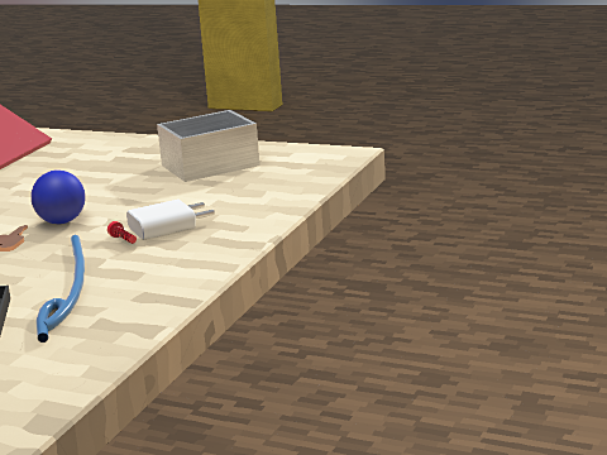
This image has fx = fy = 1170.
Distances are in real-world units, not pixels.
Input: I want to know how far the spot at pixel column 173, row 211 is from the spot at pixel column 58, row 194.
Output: 8.6 cm.
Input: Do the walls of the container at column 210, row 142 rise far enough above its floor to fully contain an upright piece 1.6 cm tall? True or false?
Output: True.
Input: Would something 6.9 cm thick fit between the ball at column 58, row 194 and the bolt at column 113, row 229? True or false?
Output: False.
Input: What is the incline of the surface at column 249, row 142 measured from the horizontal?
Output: 90°.
